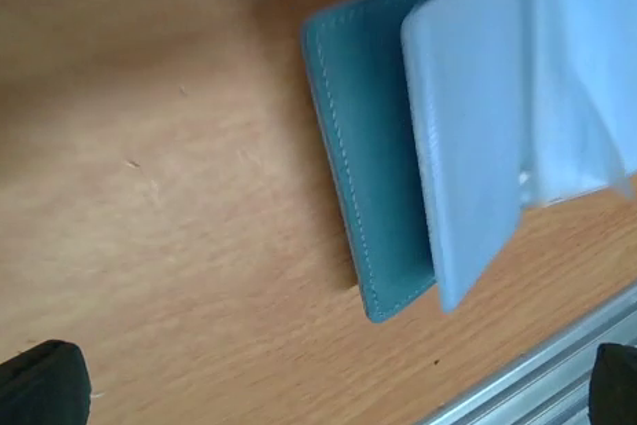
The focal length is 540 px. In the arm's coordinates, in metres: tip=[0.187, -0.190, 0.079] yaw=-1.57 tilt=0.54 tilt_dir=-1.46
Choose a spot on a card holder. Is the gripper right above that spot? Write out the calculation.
Card holder: pixel (431, 206)
Spot straight below the gripper: (210, 215)
Offset right in the image ≈ 0.050 m
Offset up in the image ≈ 0.005 m
Image right, in the arm's axes = (cos(yaw), sin(yaw)) = (cos(-1.57), sin(-1.57)) = (0.001, -1.000)
Image up, in the arm's axes = (-sin(yaw), cos(yaw)) = (1.000, 0.001)
Move = offset right × image right + offset up × image up = 0.050 × (0.001, -1.000) + 0.005 × (1.000, 0.001) = (0.005, -0.050) m
Target = tip + move = (0.187, -0.190) + (0.005, -0.050) = (0.192, -0.240) m
Length of the move = √(0.005² + (-0.050)²) = 0.050 m
Lined up (within 0.02 m)? 0.050 ≥ 0.02, so no
